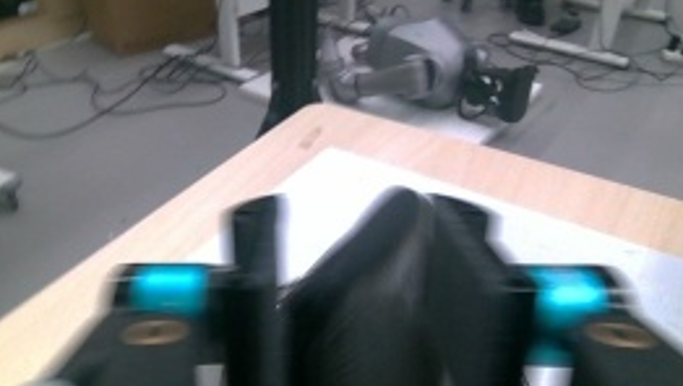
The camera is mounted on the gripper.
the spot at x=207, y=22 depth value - 2437 millimetres.
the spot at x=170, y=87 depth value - 2060 millimetres.
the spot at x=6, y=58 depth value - 2171 millimetres.
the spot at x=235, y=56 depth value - 2098 millimetres.
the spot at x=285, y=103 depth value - 1342 millimetres.
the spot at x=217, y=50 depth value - 2263 millimetres.
